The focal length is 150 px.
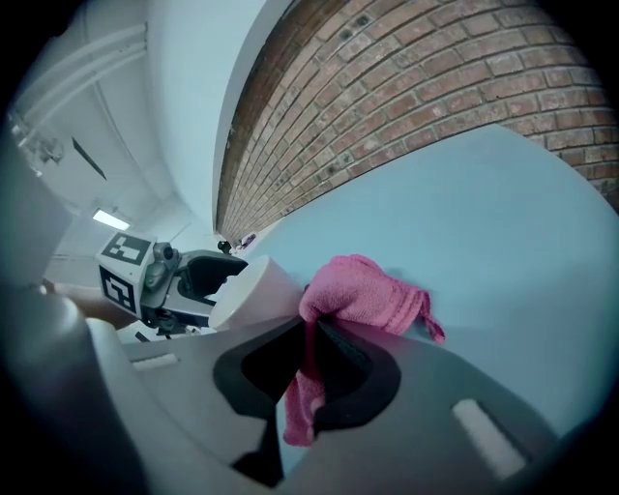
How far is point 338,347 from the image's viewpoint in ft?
0.254

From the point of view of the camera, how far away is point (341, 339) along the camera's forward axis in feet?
0.247

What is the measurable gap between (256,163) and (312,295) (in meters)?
0.946

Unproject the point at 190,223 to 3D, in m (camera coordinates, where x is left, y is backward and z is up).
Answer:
(3.106, -3.048, 0.589)

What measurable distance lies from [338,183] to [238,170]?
0.795 meters

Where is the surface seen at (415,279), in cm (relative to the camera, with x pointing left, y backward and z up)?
(-10.1, -12.5, -3.2)

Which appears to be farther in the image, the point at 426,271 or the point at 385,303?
the point at 426,271

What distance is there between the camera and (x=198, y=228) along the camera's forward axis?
10.391 ft

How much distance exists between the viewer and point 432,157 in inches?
10.31

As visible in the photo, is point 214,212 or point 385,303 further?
point 214,212

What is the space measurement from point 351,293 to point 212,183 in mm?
1449

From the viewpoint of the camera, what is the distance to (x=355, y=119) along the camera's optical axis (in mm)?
378

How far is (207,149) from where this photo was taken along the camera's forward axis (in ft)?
2.350

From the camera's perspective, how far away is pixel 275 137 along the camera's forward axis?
1.937 ft

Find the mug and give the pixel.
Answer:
(254, 289)

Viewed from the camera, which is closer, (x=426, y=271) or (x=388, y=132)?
(x=426, y=271)

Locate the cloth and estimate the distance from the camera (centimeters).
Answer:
(364,289), 10.1 centimeters

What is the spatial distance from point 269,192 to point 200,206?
6.034ft

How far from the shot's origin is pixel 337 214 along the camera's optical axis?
39.6cm
